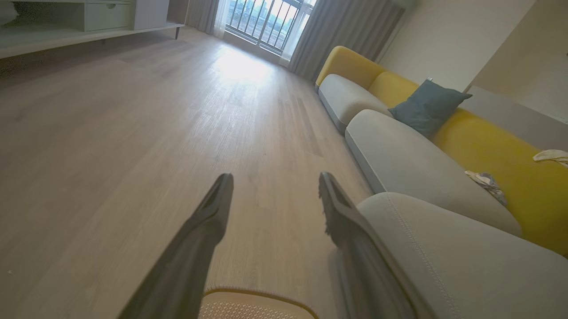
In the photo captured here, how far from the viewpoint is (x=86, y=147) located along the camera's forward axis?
718mm

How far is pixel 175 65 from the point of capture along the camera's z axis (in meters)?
1.610

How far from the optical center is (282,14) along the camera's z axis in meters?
3.174

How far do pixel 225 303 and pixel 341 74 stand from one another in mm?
2751

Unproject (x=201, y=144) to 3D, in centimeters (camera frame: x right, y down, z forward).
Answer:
(-36.7, -4.3, 98.9)

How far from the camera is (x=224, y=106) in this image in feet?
4.614

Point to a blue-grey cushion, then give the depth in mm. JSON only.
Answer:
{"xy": [426, 106], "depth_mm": 1623}

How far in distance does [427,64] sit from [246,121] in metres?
2.278

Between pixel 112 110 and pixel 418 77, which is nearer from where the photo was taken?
pixel 112 110

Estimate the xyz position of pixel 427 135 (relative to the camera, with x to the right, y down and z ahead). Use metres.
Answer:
(1.072, -0.135, 1.577)

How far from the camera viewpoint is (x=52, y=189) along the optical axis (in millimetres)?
566

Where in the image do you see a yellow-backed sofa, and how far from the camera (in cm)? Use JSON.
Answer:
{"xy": [465, 129], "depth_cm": 141.5}

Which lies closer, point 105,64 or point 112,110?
point 112,110

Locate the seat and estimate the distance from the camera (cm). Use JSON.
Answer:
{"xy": [443, 261], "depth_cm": 46.4}

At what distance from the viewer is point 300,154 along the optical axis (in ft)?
4.282

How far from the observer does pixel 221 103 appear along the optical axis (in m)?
1.417

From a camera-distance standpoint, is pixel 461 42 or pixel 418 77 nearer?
pixel 461 42

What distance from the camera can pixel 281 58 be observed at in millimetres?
3352

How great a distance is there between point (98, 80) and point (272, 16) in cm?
280.2

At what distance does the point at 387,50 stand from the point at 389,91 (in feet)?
4.455
